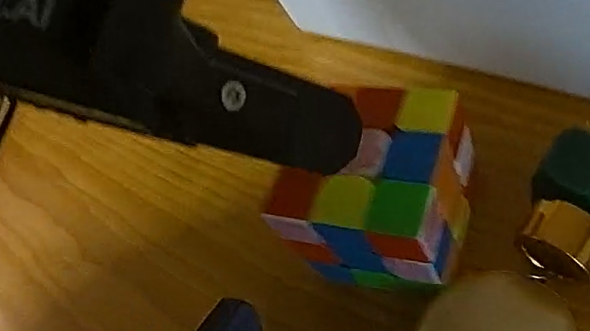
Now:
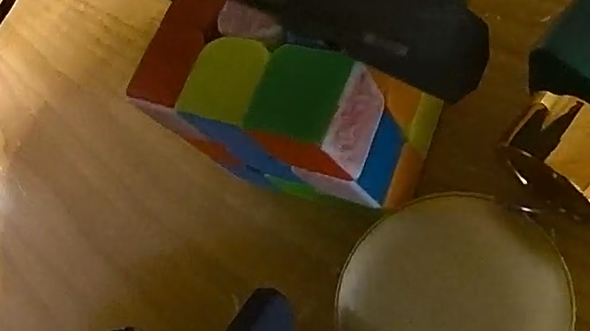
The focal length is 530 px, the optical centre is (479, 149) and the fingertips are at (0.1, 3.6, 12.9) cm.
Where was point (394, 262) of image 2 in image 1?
[448, 320]
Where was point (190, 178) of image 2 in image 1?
[272, 275]
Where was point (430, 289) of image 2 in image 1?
out of view
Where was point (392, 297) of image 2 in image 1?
out of view
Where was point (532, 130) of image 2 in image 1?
[538, 226]
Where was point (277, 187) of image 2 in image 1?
[353, 278]
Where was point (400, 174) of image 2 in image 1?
[450, 261]
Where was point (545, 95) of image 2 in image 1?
[542, 202]
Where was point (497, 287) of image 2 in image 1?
[520, 329]
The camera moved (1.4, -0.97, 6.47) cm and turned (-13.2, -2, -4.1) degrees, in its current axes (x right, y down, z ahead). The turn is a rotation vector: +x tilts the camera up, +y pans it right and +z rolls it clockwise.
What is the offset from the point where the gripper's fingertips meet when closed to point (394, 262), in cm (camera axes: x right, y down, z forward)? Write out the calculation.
Match in image 1: (448, 320)
Lens distortion: too large to triangulate
Depth: about 11.8 cm
Right of the camera = (x - centre x) * depth / focal length = (394 - 479) * 11.8 / 530 = -1.9 cm
Down from the camera = (y - centre y) * depth / focal length = (262 - 149) * 11.8 / 530 = 2.5 cm
From the fingertips = (right, down, depth) - fingertips = (-1.9, 2.5, 11.8) - (0.1, 3.6, 12.9) = (-2.0, -1.1, -1.1) cm
If I closed now, would that point be between the fingertips? maybe
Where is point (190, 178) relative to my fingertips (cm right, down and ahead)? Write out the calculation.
Match in image 1: (272, 275)
Lens distortion: too large to triangulate
Depth: about 15.1 cm
Right of the camera: about -9.2 cm
Down from the camera: about 0.9 cm
From the fingertips = (right, down, depth) - fingertips = (-9.2, 0.9, 15.1) - (0.1, 3.6, 12.9) = (-9.3, -2.7, 2.2) cm
If I closed now, would that point be between the fingertips? no
